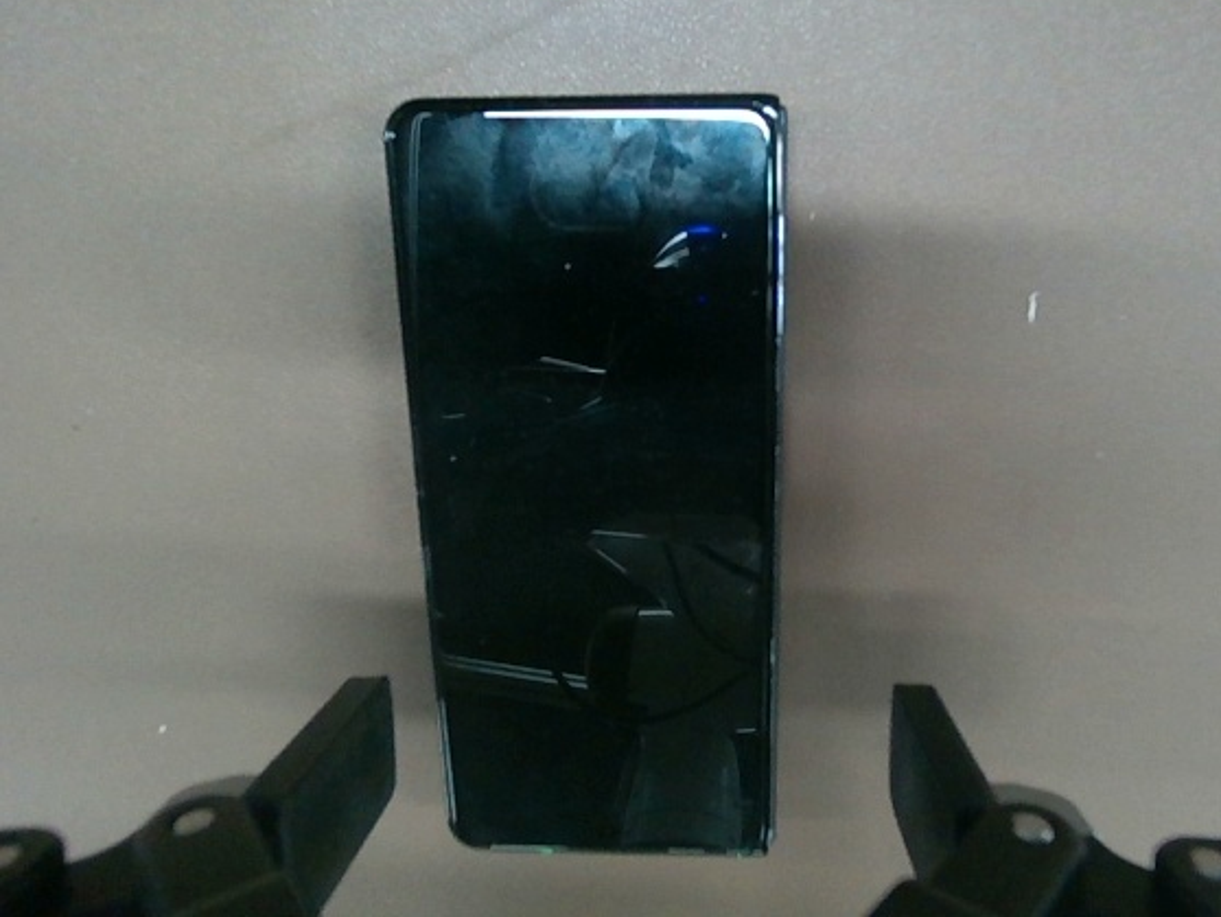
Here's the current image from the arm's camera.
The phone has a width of 6.9 cm.
